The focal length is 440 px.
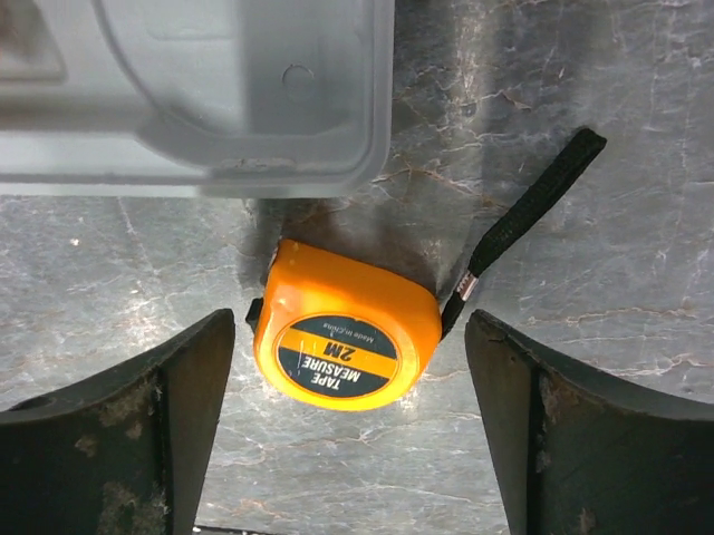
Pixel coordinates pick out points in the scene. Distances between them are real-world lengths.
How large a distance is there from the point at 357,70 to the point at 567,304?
0.345ft

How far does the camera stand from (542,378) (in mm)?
92

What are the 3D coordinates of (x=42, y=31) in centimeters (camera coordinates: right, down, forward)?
(-7.6, -5.8, 10.6)

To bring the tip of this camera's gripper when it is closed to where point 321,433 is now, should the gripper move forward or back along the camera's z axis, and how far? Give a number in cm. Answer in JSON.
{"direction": "forward", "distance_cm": 5.9}

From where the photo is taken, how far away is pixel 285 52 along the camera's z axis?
108mm

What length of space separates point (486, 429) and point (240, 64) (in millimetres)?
123

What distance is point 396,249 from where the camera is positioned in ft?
0.47

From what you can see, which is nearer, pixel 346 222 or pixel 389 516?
pixel 346 222

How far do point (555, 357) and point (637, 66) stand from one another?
74mm

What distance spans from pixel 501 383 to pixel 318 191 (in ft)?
0.23

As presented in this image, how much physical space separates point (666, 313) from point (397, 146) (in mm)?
112

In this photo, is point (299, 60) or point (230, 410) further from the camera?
point (230, 410)

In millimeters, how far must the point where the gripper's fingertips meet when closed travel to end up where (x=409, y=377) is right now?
28

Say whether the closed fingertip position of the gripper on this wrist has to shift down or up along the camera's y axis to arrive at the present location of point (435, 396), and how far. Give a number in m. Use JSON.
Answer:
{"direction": "down", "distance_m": 0.037}

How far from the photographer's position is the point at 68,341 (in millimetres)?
182

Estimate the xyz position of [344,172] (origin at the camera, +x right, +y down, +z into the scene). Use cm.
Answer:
(-0.3, -2.3, 10.5)

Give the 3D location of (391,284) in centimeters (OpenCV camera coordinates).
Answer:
(1.2, 0.5, 14.2)

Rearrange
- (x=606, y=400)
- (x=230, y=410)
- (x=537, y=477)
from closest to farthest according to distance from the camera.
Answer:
(x=606, y=400)
(x=537, y=477)
(x=230, y=410)

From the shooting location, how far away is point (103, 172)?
109 mm

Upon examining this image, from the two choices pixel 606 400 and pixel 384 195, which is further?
pixel 384 195

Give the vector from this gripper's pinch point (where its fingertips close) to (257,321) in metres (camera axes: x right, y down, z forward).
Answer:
(-0.032, 0.001, 0.004)

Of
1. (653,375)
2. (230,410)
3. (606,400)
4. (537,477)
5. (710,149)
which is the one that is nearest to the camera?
(606,400)

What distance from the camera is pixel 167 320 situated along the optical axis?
17.0cm

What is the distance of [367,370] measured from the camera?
149 millimetres

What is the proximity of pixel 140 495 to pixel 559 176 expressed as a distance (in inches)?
5.04

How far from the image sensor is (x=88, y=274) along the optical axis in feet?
0.52

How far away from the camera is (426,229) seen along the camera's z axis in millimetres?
138
